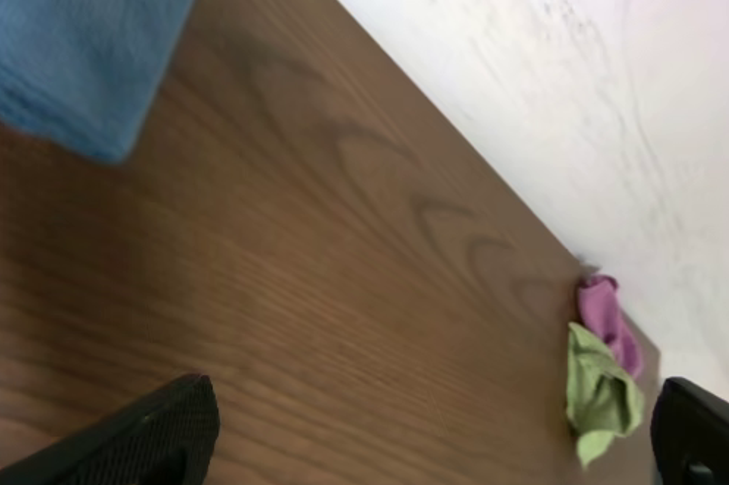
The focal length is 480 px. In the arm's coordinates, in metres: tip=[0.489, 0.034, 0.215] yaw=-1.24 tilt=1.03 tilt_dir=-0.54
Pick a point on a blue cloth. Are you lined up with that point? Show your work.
Blue cloth: pixel (66, 28)
Going straight down, the gripper lands at: (68, 334)
Offset right in the picture: about -0.036 m
Offset up in the picture: about 0.110 m
Picture right, in the arm's axes = (cos(yaw), sin(yaw)) = (cos(-1.24), sin(-1.24)) = (0.325, -0.946)
Picture up, in the arm's axes = (-sin(yaw), cos(yaw)) = (0.946, 0.325)
Move = offset right * picture right + offset up * picture up = -0.036 * (0.325, -0.946) + 0.110 * (0.946, 0.325) = (0.092, 0.070) m
Goal = tip + move = (0.489, 0.034) + (0.092, 0.070) = (0.581, 0.104) m
Length of the move = sqrt(0.092^2 + 0.070^2) = 0.116 m
Lined up (within 0.02 m)? 0.116 >= 0.02, so no
